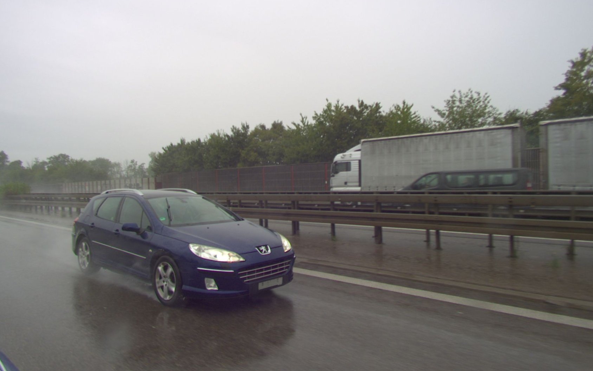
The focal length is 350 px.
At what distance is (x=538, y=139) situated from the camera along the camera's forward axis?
16.0 m

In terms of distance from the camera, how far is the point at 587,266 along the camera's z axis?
609 centimetres

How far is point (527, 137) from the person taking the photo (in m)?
16.2

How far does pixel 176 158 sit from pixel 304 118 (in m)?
20.1

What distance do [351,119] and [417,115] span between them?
19.9 feet

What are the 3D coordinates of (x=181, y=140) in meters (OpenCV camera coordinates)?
(-17.68, -6.68, 52.54)

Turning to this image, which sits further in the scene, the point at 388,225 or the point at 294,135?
the point at 294,135

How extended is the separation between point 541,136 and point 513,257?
11708 mm

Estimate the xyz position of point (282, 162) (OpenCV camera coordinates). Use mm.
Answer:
(-1777, -2547, 40951)

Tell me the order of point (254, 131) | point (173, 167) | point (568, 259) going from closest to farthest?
point (568, 259)
point (254, 131)
point (173, 167)

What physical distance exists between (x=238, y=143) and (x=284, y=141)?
7274mm

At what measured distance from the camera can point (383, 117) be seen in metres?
32.9

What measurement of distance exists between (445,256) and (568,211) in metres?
11.3

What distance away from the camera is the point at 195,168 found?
4459 cm

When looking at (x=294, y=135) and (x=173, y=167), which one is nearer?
(x=294, y=135)

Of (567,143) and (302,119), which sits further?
(302,119)

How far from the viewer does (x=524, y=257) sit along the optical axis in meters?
6.79

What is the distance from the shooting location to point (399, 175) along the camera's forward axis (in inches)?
776

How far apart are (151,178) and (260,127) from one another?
2036 cm

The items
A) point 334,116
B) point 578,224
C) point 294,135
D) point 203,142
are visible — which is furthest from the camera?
point 203,142

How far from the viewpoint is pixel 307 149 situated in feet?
113

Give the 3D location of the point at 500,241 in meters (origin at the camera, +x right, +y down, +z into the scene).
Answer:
(4.36, 1.17, 7.83)

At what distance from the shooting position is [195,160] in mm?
44795
